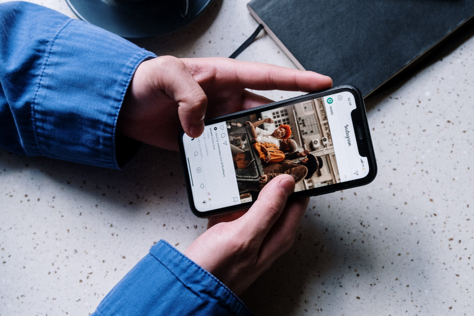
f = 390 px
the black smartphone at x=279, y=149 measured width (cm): 7.2
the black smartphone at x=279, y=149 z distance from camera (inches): 11.7
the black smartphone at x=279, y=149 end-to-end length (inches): 5.6
